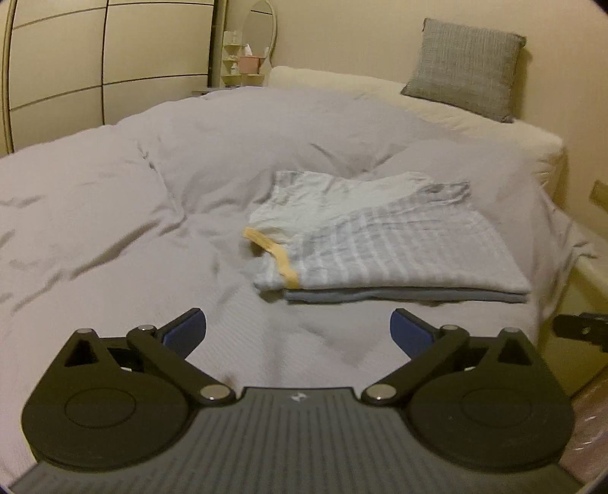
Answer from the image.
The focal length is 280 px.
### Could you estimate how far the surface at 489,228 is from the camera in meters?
0.358 metres.

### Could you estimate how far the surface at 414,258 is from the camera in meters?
0.279 metres.

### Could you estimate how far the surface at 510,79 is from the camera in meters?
0.640 metres.

